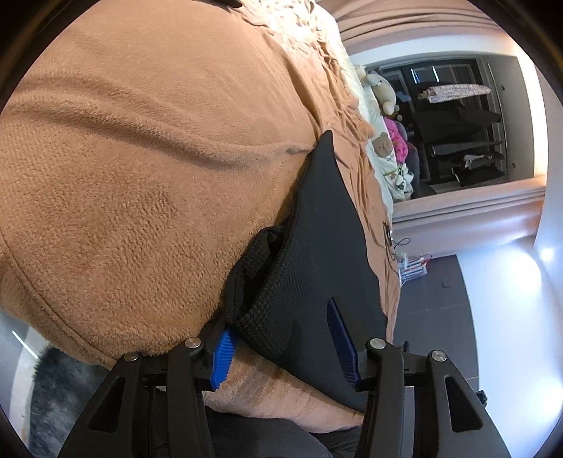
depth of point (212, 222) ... 0.11 meters.
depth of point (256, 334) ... 0.11 meters.
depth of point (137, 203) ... 0.07 meters.
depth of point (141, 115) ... 0.07 meters.
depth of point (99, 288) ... 0.06 meters.
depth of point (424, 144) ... 1.72 meters.
